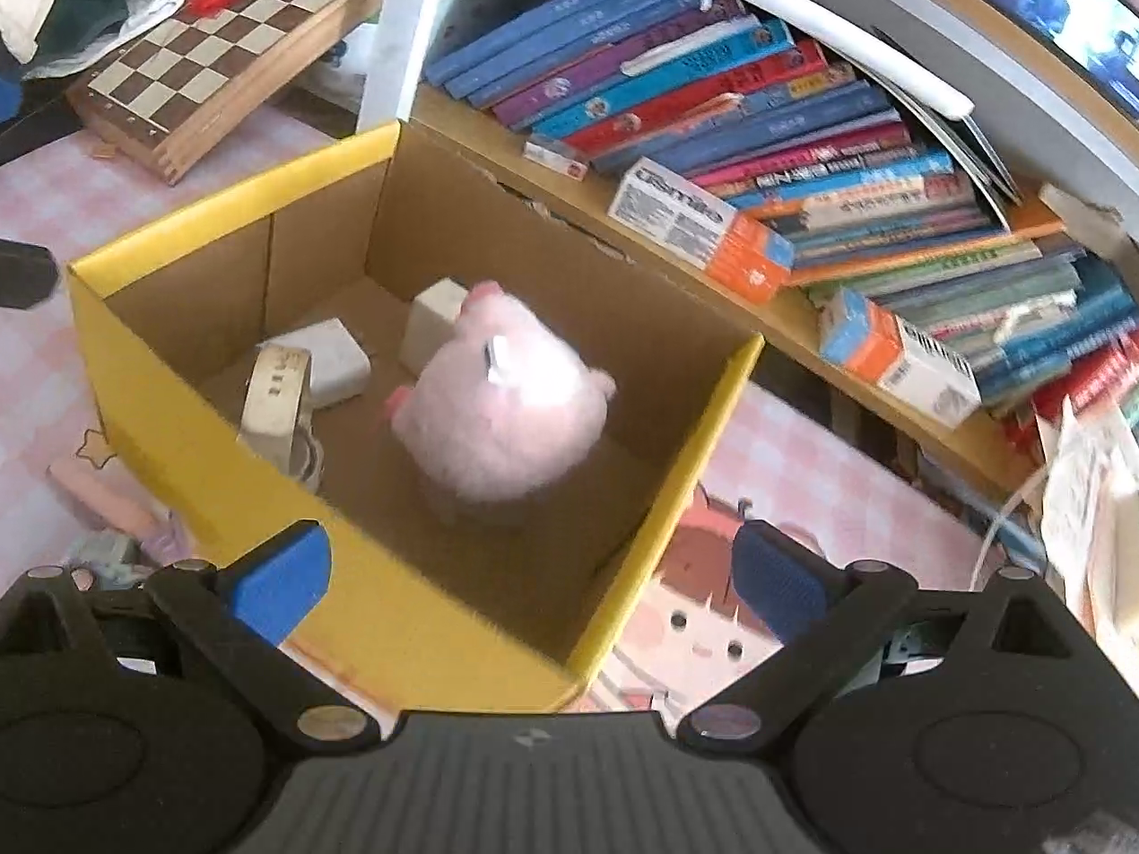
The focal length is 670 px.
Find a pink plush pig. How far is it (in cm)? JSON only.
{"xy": [507, 401], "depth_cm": 24.7}
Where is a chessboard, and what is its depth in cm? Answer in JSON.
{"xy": [229, 33], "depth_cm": 44.9}
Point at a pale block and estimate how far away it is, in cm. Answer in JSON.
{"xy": [432, 320], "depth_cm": 36.0}
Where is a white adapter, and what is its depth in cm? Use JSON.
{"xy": [332, 352], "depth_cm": 34.7}
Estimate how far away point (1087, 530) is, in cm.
34.2
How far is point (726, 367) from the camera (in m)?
0.324
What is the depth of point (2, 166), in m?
0.397
